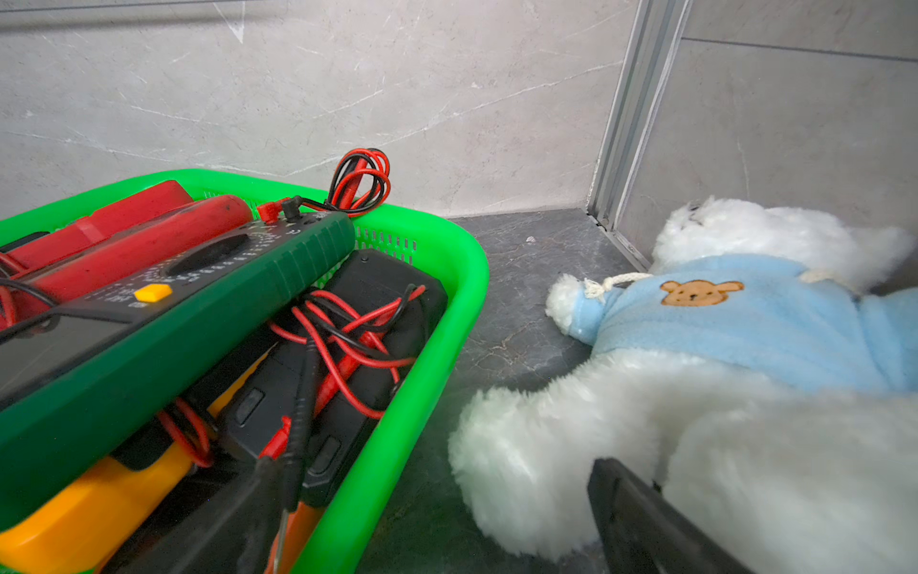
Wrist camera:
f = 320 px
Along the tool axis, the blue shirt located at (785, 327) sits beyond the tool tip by 6.9 centimeters.
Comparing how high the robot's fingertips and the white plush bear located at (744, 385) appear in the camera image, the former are lower.
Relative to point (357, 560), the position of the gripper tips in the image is higher.
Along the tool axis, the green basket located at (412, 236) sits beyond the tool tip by 16.9 centimeters.
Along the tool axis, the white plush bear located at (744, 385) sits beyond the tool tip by 5.3 centimeters.
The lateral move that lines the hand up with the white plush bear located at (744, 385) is 13.9 centimeters to the right.
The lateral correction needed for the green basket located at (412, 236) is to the left.
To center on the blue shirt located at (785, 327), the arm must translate right.
